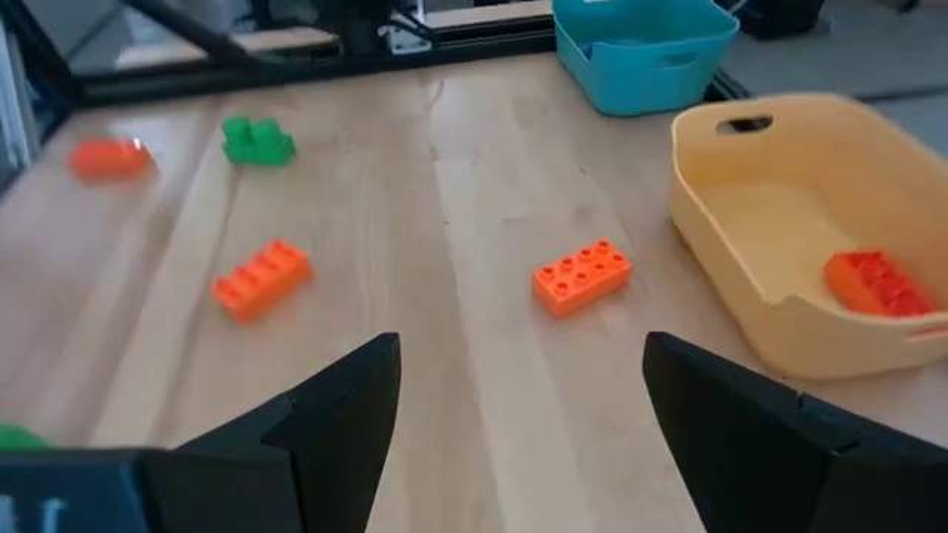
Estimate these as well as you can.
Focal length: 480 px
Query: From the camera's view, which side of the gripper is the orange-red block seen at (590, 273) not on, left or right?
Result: left
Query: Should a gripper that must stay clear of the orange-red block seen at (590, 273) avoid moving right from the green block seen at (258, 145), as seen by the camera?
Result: yes
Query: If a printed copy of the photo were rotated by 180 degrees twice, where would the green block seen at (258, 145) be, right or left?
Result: left
